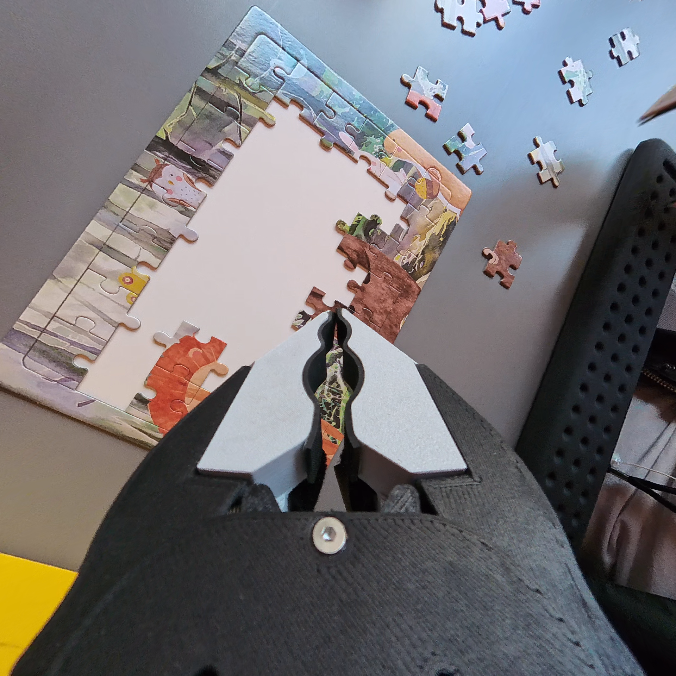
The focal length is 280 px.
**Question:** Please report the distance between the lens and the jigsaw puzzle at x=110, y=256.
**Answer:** about 17.9 cm

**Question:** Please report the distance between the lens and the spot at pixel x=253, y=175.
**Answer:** about 20.3 cm

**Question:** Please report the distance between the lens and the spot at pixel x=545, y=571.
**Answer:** about 4.9 cm

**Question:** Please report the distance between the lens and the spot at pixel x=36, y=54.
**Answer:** about 16.9 cm

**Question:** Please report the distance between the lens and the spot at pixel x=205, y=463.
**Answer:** about 6.7 cm

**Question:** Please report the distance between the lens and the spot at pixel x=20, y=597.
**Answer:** about 14.5 cm

